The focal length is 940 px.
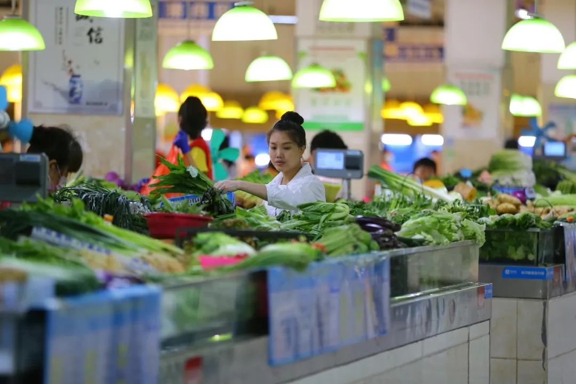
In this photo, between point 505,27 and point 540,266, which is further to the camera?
point 505,27

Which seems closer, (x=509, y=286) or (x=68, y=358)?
(x=68, y=358)

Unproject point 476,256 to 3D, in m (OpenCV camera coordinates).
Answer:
(1.11, 0.38, 5.56)

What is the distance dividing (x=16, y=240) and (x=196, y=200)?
6.30 feet

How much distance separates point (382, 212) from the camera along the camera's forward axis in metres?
6.37

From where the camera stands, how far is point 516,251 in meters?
6.55

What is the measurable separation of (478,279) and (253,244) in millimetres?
3044

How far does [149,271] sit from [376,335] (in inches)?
50.6

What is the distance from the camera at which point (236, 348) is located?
10.8 feet

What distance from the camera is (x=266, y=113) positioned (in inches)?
1009

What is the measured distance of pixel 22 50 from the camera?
326 inches

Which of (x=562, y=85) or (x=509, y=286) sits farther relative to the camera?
(x=562, y=85)

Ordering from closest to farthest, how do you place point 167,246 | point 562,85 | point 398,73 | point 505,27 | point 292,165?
point 167,246
point 292,165
point 562,85
point 505,27
point 398,73

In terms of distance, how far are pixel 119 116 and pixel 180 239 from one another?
18.1ft

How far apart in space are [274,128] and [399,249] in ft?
5.27

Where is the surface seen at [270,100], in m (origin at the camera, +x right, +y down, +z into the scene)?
(-0.40, -2.05, 21.11)

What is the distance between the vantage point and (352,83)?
13359 millimetres

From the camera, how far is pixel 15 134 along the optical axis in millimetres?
3895

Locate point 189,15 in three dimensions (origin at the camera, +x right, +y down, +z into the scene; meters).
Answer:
(-1.48, -2.63, 14.04)

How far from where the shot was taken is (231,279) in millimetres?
3289

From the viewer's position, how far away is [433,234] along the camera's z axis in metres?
5.04

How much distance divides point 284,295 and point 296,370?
0.34m

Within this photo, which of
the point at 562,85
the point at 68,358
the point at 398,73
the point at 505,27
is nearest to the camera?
the point at 68,358
